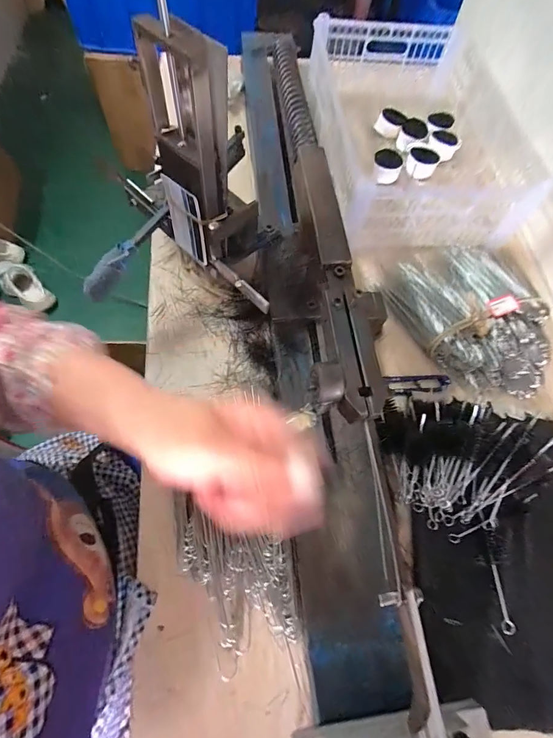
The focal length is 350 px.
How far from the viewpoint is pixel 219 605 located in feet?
1.101

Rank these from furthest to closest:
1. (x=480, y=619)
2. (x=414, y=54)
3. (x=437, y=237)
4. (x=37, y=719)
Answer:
(x=414, y=54), (x=437, y=237), (x=480, y=619), (x=37, y=719)

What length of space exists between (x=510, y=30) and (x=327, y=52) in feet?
0.907

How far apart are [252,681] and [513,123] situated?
2.674 feet

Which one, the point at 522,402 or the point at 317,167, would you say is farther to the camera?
the point at 522,402

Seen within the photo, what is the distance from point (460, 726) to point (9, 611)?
12.08 inches

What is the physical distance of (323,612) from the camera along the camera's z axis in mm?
311

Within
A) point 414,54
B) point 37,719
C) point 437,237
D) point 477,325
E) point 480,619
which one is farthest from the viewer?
point 414,54

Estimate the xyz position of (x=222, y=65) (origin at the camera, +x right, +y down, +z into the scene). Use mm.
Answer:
(-39, -219, 263)

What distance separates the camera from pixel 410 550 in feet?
1.197

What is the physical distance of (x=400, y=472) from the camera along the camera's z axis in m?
0.391

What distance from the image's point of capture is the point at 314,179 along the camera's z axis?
0.366 m

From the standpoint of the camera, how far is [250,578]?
0.331 meters

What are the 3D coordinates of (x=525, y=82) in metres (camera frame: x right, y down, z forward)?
(0.377, -0.432, 0.551)

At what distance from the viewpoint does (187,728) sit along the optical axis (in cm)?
29.7

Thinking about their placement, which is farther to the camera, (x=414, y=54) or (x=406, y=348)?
(x=414, y=54)

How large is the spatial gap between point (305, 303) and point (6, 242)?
1326 mm

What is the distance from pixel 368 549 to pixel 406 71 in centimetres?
78.4

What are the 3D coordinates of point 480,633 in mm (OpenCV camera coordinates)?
(199, 259, 331)

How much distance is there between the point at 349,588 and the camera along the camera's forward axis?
316 mm

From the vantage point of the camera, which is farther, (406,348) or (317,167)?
(406,348)

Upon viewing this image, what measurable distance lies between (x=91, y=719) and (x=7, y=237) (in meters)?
1.466

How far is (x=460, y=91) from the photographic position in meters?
0.639
